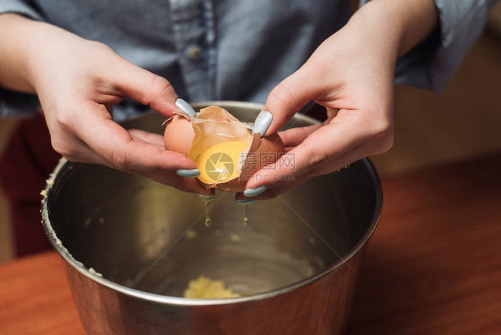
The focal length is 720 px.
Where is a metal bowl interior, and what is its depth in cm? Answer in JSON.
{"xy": [217, 251], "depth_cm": 52.8}
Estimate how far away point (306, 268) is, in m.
0.50
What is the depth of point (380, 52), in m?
0.42
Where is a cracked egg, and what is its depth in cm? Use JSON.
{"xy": [221, 146], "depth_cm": 43.4}
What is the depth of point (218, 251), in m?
0.53
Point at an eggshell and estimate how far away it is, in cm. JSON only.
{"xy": [212, 114], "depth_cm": 42.9}
